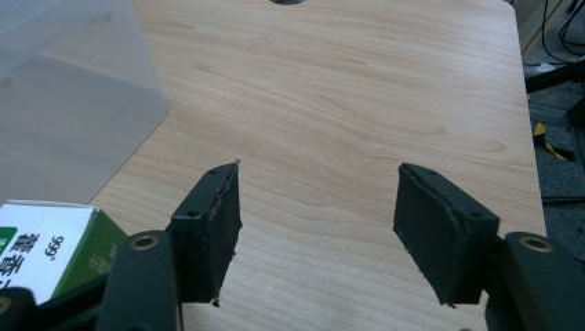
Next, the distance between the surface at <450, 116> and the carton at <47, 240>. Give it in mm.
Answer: 253 mm.
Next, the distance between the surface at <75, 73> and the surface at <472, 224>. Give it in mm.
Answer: 184 mm.
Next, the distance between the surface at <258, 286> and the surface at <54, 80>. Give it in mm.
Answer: 144 mm.
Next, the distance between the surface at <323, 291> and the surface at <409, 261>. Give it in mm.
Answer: 52 mm.
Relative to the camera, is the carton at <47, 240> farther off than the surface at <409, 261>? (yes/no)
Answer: No.
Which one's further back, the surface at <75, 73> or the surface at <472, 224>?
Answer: The surface at <75, 73>.
